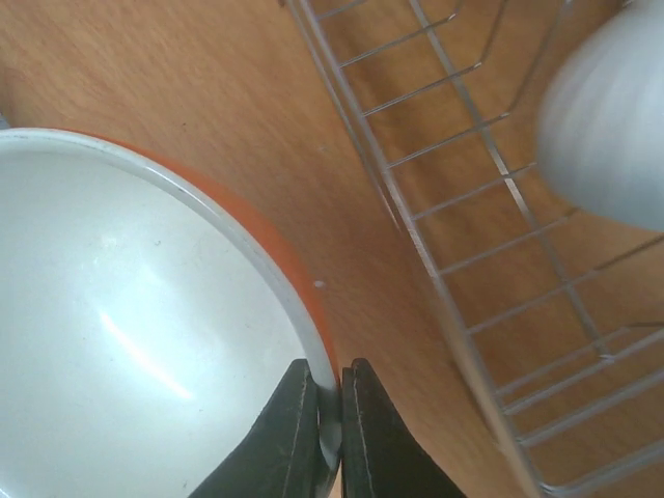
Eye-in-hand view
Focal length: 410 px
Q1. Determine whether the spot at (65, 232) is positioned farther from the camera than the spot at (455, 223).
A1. no

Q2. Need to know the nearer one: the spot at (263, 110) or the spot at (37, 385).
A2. spot at (37, 385)

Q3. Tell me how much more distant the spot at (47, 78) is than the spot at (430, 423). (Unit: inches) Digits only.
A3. 1.3

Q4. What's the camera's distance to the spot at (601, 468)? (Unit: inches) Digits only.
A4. 8.1

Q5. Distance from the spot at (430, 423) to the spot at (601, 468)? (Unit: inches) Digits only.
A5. 3.5

